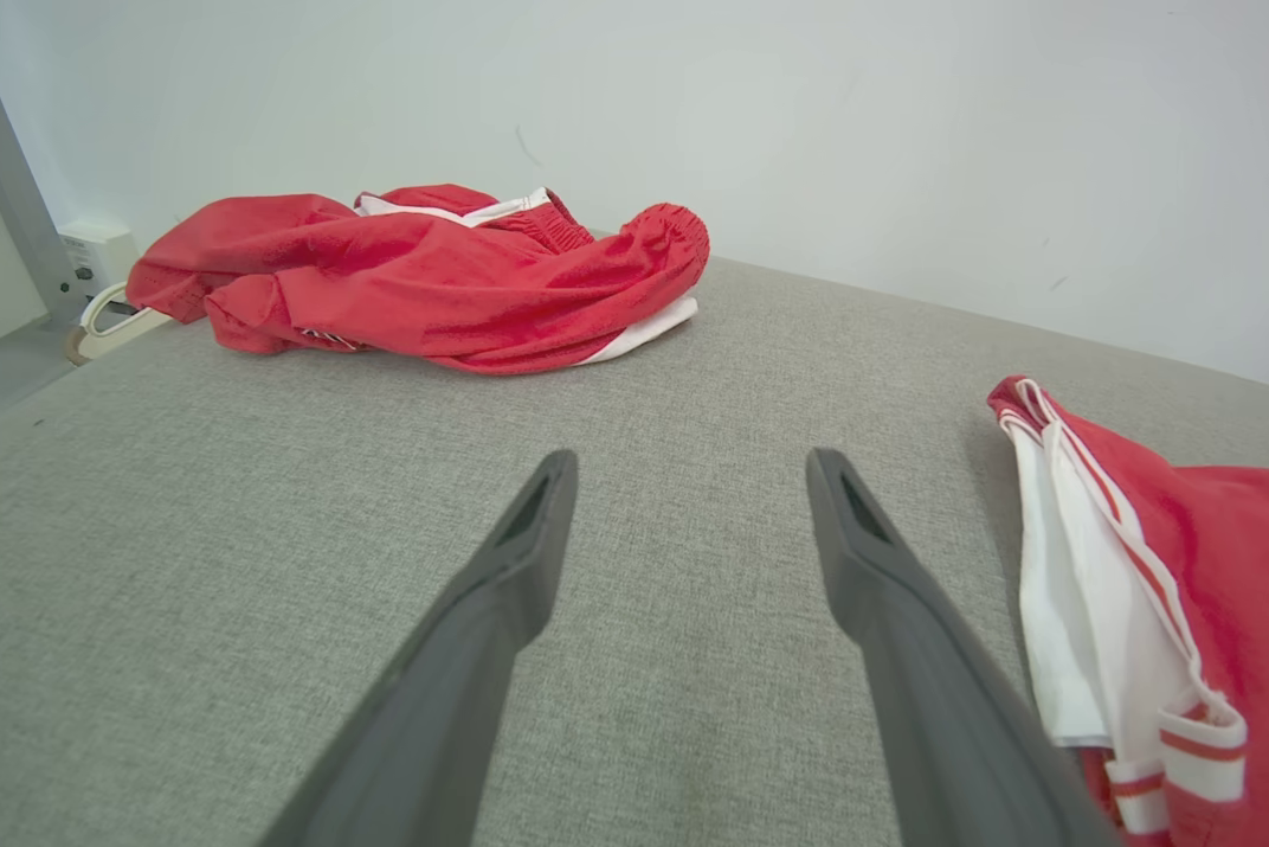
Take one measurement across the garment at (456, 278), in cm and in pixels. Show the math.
Real size ≈ 28.0 cm
Edge pixels: (139, 262), (688, 290)
Size in the image = sqrt((688 - 139)^2 + (290 - 262)^2) = 550 px
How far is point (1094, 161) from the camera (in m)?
0.495
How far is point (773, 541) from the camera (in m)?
0.199
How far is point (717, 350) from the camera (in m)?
0.292
